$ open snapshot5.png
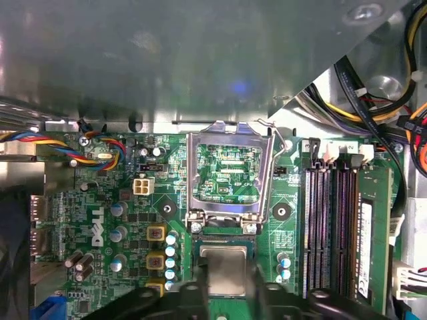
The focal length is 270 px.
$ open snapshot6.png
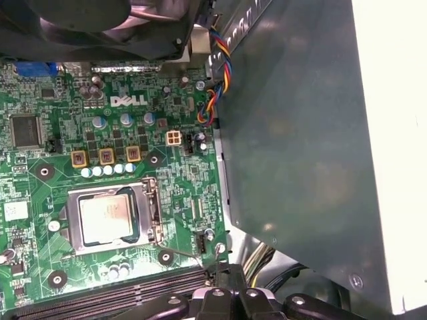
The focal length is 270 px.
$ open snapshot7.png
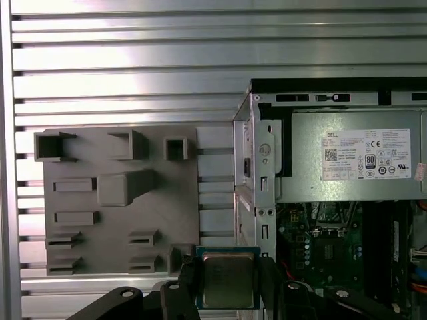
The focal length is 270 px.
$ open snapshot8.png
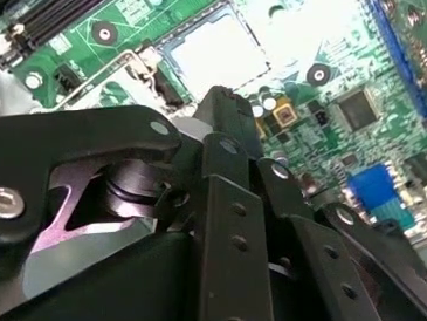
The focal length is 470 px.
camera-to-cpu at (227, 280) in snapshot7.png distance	6 inches
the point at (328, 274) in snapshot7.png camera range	14 inches
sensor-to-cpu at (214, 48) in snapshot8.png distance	9 inches
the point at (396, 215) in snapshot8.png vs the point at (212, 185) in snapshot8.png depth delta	6 inches
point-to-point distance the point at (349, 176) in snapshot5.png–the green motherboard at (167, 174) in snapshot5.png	5 inches
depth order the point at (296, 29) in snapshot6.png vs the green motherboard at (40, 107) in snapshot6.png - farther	the green motherboard at (40, 107) in snapshot6.png
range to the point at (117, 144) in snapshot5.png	6 inches
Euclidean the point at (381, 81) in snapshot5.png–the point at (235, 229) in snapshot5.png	6 inches
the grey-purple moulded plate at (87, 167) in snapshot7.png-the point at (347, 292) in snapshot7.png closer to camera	the point at (347, 292) in snapshot7.png
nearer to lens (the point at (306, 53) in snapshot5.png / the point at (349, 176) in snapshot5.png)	the point at (306, 53) in snapshot5.png
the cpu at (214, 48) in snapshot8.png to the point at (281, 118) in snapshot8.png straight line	2 inches
